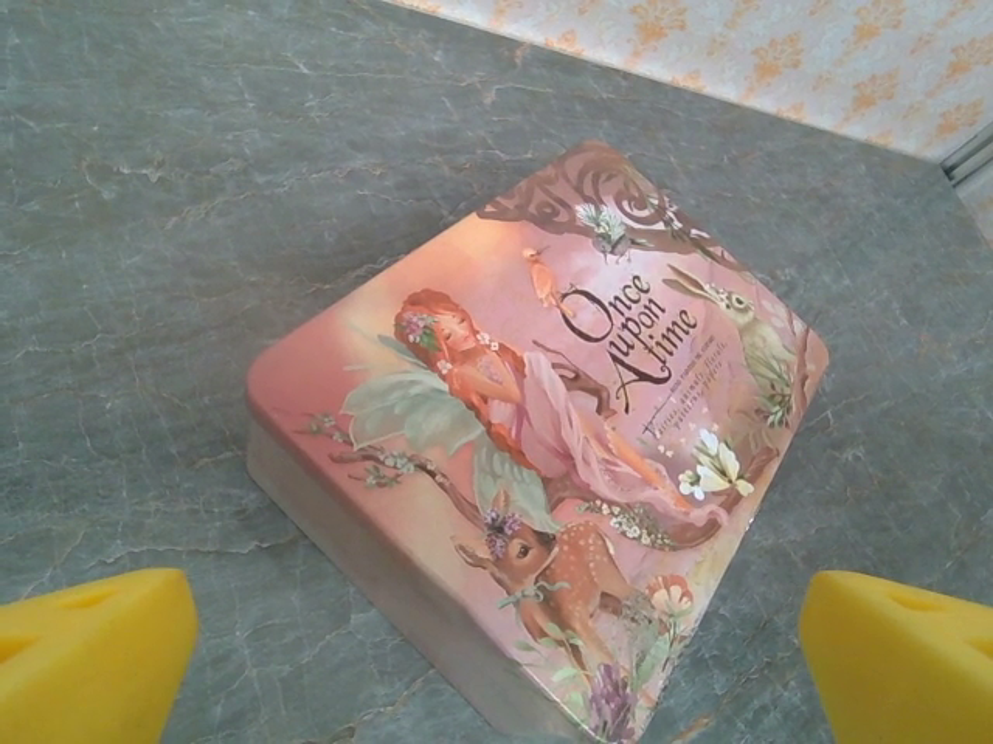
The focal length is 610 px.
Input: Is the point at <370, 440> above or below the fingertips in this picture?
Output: above
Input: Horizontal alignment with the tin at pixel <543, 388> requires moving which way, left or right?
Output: right
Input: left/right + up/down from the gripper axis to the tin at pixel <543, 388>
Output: right by 1.8 centimetres; down by 4.0 centimetres
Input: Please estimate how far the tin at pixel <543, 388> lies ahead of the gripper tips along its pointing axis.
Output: 14.9 centimetres
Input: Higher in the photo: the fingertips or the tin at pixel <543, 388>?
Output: the tin at pixel <543, 388>
